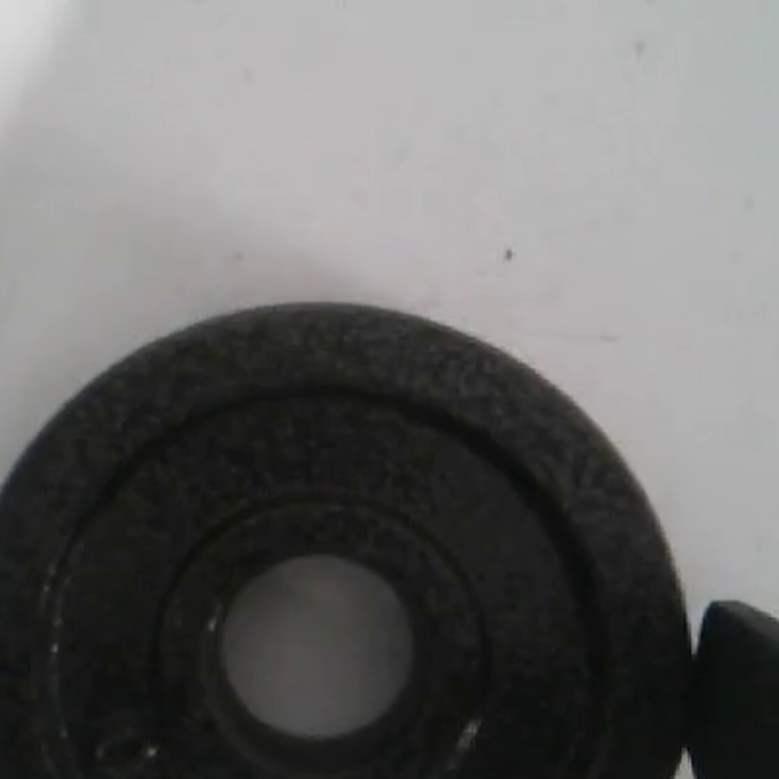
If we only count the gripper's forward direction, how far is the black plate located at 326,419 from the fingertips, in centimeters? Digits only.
1.4
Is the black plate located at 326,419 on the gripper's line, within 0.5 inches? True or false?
False
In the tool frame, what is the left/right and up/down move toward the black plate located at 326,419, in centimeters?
0.6 to the right; 3.0 up
